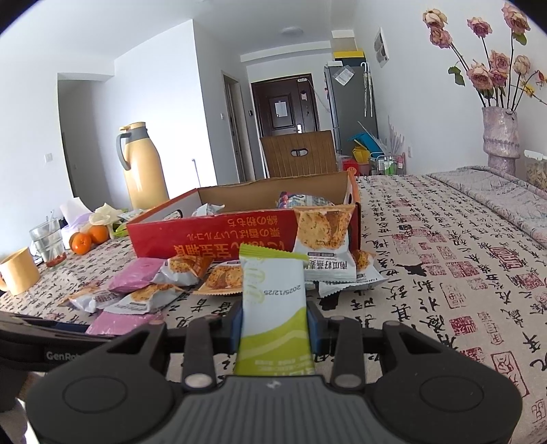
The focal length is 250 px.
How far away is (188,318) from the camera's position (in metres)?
0.23

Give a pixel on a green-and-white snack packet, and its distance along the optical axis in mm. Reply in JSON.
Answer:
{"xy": [274, 307], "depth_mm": 135}

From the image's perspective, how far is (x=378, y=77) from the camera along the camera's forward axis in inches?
83.55

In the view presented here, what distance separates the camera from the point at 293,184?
47.9cm

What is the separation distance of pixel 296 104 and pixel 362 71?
82.75 inches

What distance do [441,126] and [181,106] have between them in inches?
108.64

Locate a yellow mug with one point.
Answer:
[17,273]

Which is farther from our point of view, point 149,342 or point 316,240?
point 316,240

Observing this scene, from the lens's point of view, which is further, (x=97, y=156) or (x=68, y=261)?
(x=97, y=156)

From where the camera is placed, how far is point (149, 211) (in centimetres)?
39.0

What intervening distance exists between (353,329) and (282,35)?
4.59 meters

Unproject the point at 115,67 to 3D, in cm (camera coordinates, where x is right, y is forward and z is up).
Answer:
(-228.6, 240.5, 257.6)

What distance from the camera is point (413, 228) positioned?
34.3 centimetres

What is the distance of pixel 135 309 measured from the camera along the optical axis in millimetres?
217

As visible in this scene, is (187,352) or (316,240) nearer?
(187,352)

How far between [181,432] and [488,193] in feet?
2.25

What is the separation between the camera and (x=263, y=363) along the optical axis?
0.11 meters

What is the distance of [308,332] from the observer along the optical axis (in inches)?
4.70

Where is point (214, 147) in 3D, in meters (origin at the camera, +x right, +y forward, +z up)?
(-0.740, 2.915, 1.225)
